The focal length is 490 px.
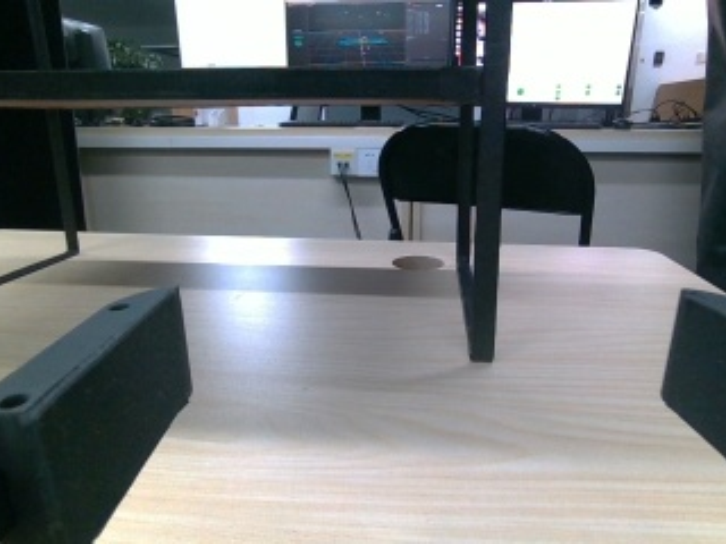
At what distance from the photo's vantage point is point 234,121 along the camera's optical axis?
1.841 m

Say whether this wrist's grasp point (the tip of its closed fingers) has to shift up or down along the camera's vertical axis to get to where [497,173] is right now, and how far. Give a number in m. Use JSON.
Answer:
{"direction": "up", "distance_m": 0.045}

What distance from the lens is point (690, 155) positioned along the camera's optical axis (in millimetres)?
1349

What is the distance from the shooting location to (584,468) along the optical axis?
0.155 metres

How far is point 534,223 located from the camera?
1.413m

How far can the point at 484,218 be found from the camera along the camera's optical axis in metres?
0.195

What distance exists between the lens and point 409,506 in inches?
5.67

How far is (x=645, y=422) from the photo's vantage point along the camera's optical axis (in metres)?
0.177

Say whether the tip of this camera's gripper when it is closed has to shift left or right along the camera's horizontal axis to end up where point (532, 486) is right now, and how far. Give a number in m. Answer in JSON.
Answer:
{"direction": "right", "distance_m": 0.039}

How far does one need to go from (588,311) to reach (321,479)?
19.6cm

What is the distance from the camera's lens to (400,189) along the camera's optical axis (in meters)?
1.003

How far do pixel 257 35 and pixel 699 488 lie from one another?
4.395 metres

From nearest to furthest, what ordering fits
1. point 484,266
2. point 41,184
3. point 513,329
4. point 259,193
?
point 484,266, point 513,329, point 41,184, point 259,193

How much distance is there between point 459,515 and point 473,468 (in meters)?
0.021

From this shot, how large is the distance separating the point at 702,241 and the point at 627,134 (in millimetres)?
379

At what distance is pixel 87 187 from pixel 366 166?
0.990m

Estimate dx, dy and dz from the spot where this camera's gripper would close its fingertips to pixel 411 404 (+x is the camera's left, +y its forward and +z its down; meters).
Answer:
(-0.006, 0.081, 0.046)

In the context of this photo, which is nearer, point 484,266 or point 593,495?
point 593,495

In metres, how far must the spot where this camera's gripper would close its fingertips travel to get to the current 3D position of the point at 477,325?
0.110

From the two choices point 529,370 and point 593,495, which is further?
point 529,370

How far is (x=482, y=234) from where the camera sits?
7.76 inches

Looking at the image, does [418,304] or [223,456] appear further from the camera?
[418,304]

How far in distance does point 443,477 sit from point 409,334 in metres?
0.110

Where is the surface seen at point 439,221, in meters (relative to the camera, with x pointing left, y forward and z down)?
(-0.227, 1.463, -0.152)

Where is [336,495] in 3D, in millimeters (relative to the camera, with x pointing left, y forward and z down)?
(8, 152, 69)

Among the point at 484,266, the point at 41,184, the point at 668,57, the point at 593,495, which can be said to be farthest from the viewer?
the point at 668,57

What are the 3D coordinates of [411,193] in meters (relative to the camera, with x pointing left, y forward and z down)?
(-0.100, 1.001, -0.159)
